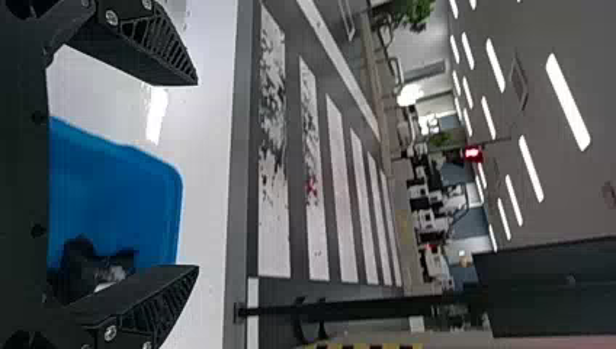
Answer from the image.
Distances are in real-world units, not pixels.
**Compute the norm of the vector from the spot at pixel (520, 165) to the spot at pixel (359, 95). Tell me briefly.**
Approximately 3.70 m.

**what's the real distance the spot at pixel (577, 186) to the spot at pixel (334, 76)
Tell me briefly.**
Approximately 3.54 m.

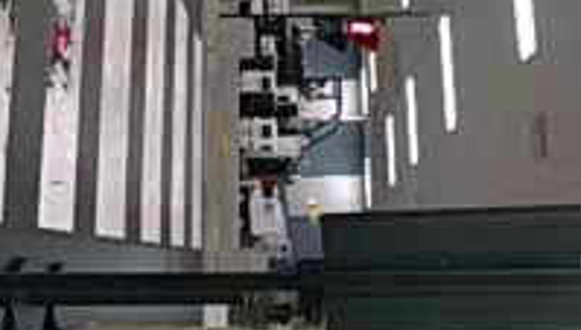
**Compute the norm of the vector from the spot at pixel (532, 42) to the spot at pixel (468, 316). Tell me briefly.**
Approximately 3.28 m.

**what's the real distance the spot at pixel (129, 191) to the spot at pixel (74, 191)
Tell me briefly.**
Approximately 0.98 m.

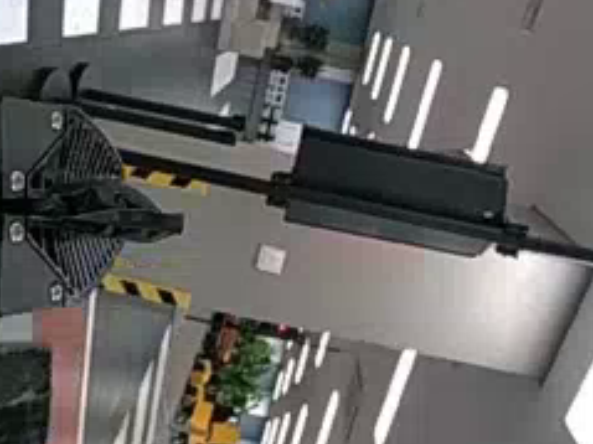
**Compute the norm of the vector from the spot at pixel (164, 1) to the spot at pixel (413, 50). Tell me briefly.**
Approximately 5.20 m.

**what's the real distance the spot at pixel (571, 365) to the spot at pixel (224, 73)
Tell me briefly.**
Approximately 5.94 m.

